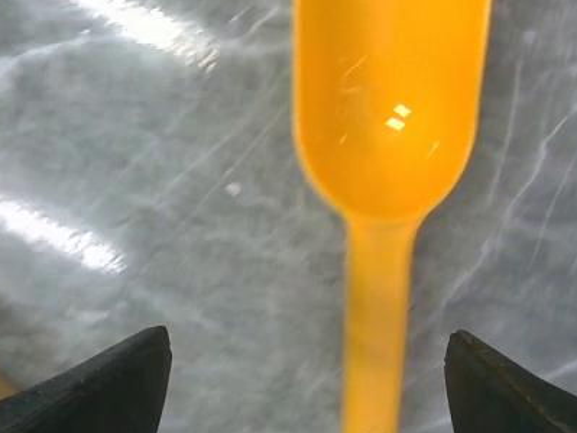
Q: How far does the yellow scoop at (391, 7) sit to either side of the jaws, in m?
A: Right: 0.026 metres
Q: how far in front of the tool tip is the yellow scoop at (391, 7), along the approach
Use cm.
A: Approx. 10.2 centimetres
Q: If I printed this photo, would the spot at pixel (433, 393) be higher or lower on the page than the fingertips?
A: Lower
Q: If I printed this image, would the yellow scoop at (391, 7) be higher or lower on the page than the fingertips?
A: Higher
